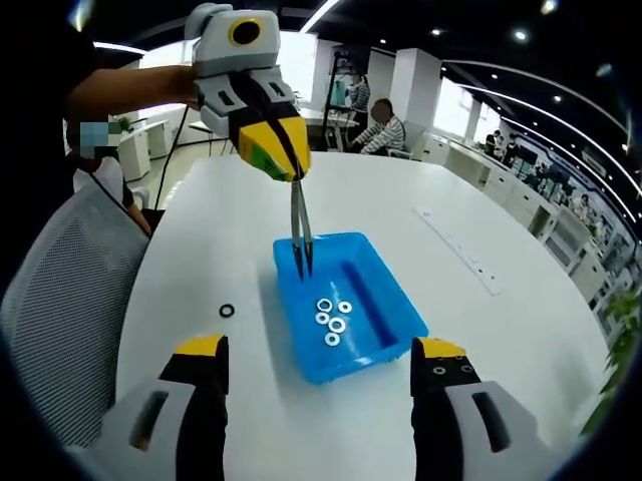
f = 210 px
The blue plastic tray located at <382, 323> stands 5.3 cm high.
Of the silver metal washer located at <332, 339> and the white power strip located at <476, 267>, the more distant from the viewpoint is the white power strip.
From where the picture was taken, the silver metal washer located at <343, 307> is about 24.8 cm away.
